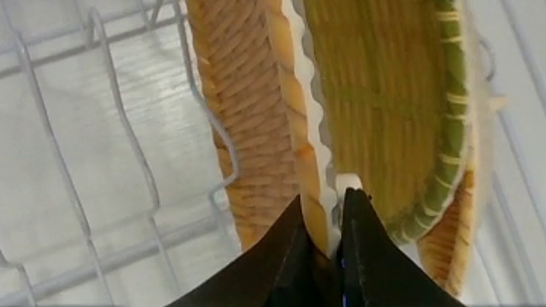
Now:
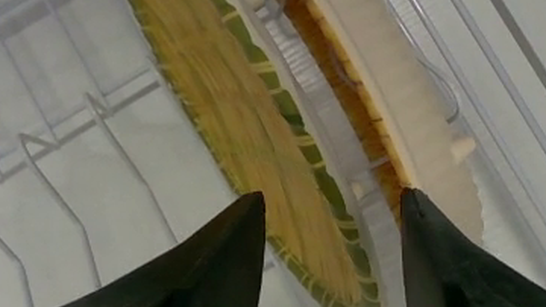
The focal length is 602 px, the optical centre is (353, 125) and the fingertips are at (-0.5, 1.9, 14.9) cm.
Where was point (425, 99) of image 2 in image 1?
[476, 56]
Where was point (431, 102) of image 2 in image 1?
[478, 62]
